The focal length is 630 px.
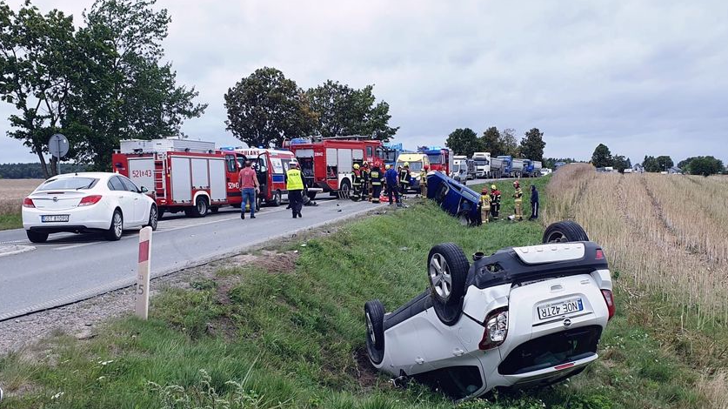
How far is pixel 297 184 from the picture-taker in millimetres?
20087

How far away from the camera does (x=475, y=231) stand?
21891mm

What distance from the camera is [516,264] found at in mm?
5249

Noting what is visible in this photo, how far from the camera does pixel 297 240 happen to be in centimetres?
1242

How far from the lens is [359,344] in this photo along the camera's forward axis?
8.24 m

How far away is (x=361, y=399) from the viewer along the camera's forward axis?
533 centimetres

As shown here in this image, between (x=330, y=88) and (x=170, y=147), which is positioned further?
(x=330, y=88)

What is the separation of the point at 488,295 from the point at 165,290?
419 cm

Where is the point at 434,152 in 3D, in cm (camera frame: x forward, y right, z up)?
(4271, 482, 351)

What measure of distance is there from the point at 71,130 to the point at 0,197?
5.47 metres

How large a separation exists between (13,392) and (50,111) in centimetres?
3063

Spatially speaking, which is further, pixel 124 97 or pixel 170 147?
pixel 124 97

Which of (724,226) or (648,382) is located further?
(724,226)

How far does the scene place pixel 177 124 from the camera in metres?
44.5

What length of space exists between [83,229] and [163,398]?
38.8 ft

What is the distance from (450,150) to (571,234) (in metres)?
39.8

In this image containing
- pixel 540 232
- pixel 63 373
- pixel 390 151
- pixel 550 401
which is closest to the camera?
pixel 63 373

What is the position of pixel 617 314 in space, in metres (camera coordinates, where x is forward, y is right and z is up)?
(9.64, 4.02, -1.74)

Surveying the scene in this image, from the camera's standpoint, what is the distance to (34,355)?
5043 mm

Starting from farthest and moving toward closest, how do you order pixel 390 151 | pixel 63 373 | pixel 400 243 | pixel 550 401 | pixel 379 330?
pixel 390 151, pixel 400 243, pixel 379 330, pixel 550 401, pixel 63 373

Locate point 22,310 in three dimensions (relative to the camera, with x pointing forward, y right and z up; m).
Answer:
(6.89, -3.64, -1.14)

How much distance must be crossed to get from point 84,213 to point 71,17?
21.7 m

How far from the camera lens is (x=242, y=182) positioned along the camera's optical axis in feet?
68.1
